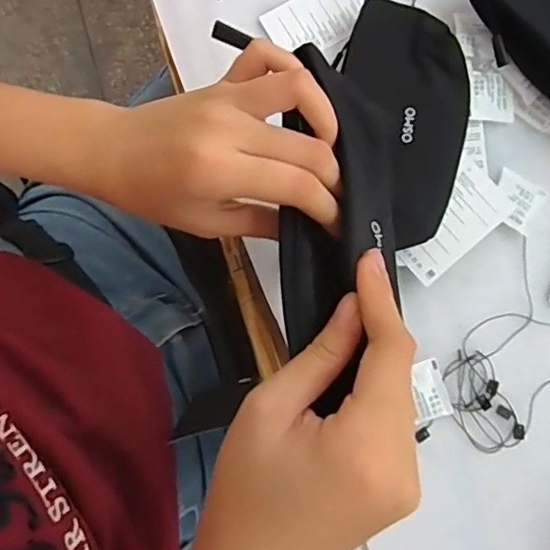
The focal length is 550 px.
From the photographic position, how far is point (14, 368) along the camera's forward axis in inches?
12.43

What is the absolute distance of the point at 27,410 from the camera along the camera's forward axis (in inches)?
12.08

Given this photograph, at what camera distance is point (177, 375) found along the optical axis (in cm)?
40.9

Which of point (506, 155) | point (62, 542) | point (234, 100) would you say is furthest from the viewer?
point (506, 155)

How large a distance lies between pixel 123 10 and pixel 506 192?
3.535 ft

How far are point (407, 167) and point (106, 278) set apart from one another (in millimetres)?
234

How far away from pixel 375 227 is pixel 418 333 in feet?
0.49

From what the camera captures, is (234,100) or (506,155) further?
(506,155)

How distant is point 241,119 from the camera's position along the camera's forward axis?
0.23m

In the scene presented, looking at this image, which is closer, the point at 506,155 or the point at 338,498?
the point at 338,498

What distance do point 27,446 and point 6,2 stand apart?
4.145ft

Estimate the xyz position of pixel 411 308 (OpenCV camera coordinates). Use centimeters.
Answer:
(10.4, 2.1, 41.6)

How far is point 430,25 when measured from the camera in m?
0.37

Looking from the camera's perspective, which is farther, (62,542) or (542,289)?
(542,289)

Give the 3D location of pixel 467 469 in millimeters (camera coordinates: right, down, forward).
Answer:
(138, 133, 412)

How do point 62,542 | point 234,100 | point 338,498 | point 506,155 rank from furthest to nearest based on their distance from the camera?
point 506,155 > point 62,542 > point 234,100 > point 338,498

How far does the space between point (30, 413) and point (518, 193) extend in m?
0.36

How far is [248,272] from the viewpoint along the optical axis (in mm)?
427

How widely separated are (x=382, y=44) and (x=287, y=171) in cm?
20.4

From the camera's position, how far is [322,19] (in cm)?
41.4

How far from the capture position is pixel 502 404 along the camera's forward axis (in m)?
0.41

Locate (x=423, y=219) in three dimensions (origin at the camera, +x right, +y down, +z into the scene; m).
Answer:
(0.104, -0.041, 0.374)

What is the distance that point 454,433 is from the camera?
413 millimetres
